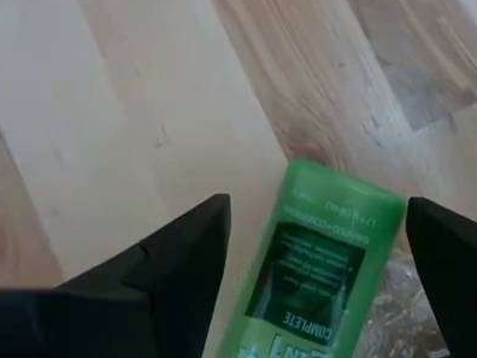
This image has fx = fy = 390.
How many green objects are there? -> One
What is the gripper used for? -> Grasping and holding objects
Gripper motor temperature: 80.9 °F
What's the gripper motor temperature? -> 80.9 °F
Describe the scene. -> A green object with a dark printed panel and pale lettering lies on a wood-patterned surface between two black gripper fingers. Some clear, crinkled material is visible beside it on the right.
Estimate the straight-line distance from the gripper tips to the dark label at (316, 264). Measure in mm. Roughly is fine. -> 14 mm
